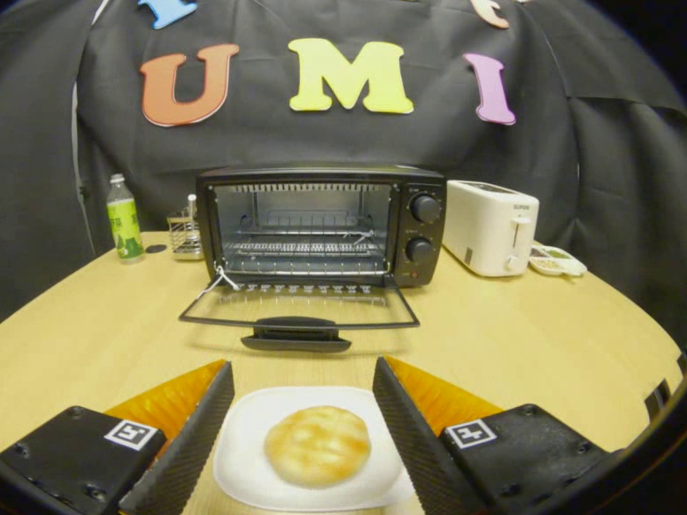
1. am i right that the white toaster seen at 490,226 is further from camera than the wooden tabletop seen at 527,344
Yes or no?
Yes.
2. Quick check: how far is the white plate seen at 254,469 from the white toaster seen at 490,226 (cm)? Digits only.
49.0
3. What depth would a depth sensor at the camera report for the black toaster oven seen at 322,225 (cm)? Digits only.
58.0
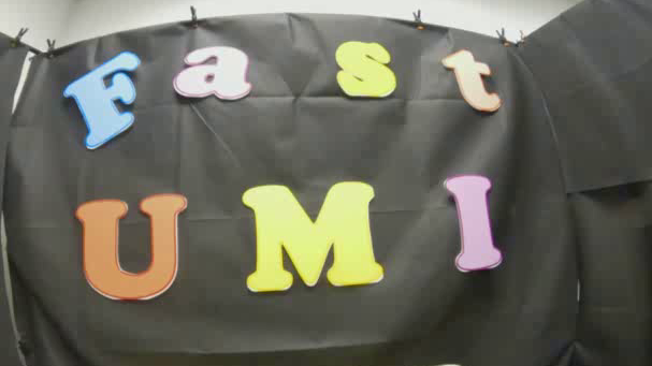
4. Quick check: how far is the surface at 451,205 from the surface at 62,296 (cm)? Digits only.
112.5
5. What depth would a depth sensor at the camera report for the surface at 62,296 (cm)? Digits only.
70.1
